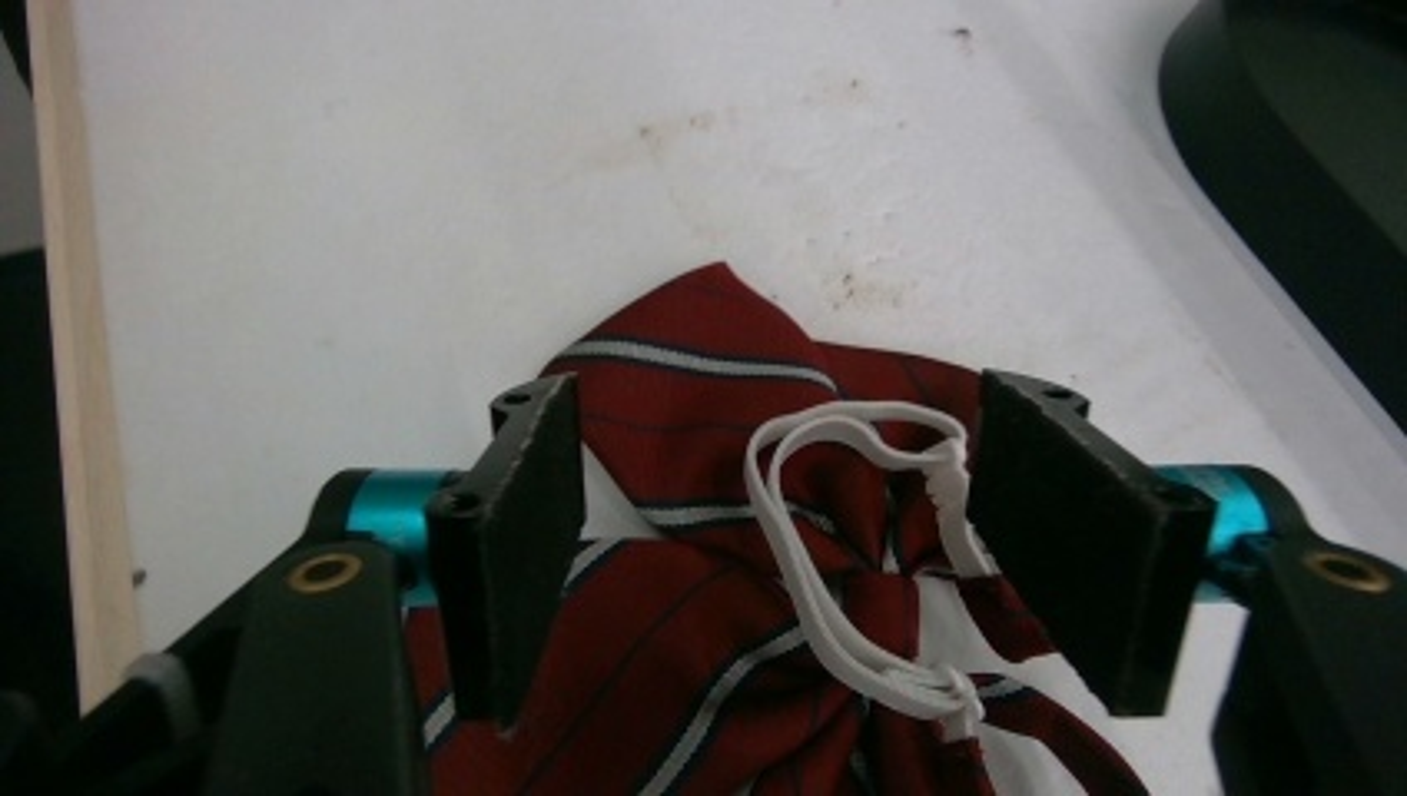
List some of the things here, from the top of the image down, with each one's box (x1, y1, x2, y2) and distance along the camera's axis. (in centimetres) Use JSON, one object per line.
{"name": "black plastic object", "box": [1161, 0, 1407, 431], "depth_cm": 24.2}
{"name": "red striped cloth", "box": [408, 265, 1145, 793], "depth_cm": 13.8}
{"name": "black plastic object", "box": [969, 371, 1215, 716], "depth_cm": 9.5}
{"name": "black plastic object", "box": [425, 375, 584, 726], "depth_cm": 9.0}
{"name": "white elastic band", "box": [743, 401, 996, 740], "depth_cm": 12.5}
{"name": "black plastic object", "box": [202, 541, 428, 796], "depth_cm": 6.4}

